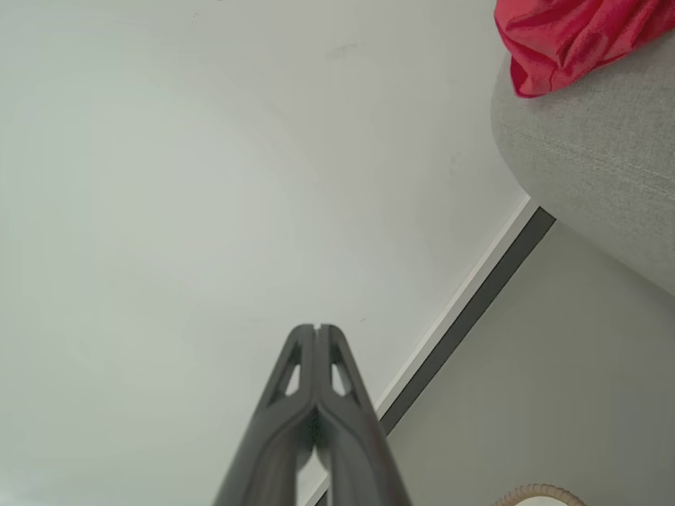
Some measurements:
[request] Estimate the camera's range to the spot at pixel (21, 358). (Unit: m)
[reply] Around 0.722 meters.
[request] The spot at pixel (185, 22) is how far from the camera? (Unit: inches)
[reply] Somewhere near 22.2 inches.
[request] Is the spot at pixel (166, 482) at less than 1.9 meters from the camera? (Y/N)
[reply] Y
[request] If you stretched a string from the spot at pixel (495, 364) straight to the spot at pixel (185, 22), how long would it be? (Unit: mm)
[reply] Estimated: 671 millimeters.
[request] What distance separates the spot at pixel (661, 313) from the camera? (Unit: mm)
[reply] About 526 millimeters.
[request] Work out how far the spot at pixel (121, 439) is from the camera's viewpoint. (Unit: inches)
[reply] Depth: 32.5 inches.
